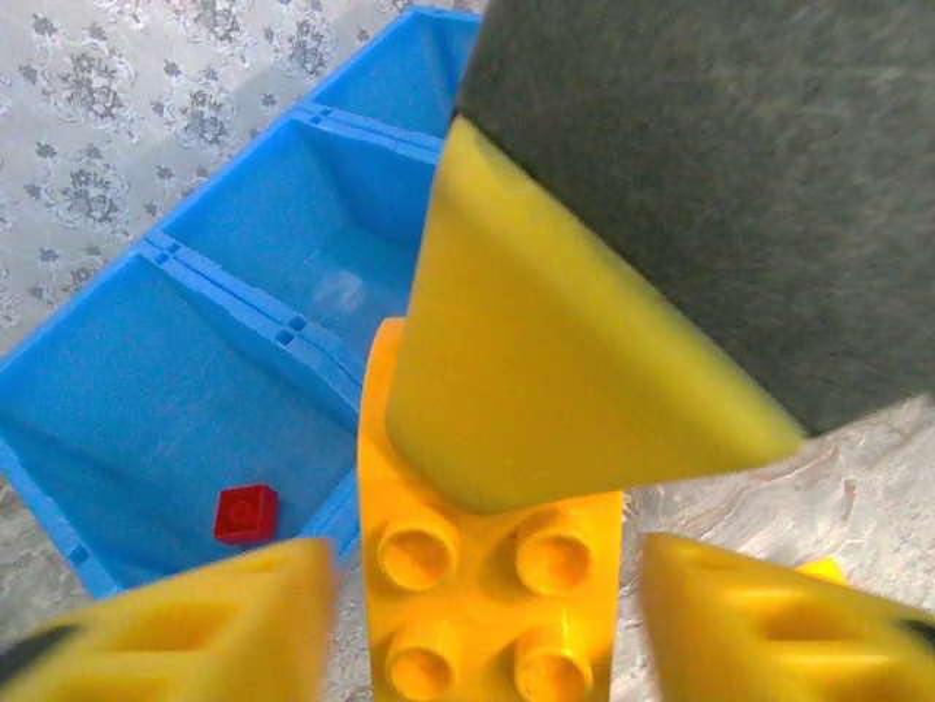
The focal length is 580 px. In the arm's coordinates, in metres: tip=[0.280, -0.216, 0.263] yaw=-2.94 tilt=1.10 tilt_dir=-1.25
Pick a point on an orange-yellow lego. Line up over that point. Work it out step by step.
Orange-yellow lego: pixel (491, 607)
Spot straight below the gripper: (482, 567)
Error right in the picture ≈ 0.003 m
Error up in the picture ≈ -0.009 m
Picture right, in the arm's axes = (cos(yaw), sin(yaw)) = (cos(-2.94), sin(-2.94)) = (-0.980, -0.200)
Picture up, in the arm's axes = (-sin(yaw), cos(yaw)) = (0.200, -0.980)
Move = error right × picture right + error up × picture up = 0.003 × (-0.980, -0.200) + (-0.009) × (0.200, -0.980) = (-0.005, 0.008) m
New position = tip + move = (0.280, -0.216) + (-0.005, 0.008) = (0.275, -0.208) m
Length of the move = √((-0.005)² + 0.008²) = 0.009 m
Already lined up (within 0.02 m)? 0.009 < 0.02, so yes
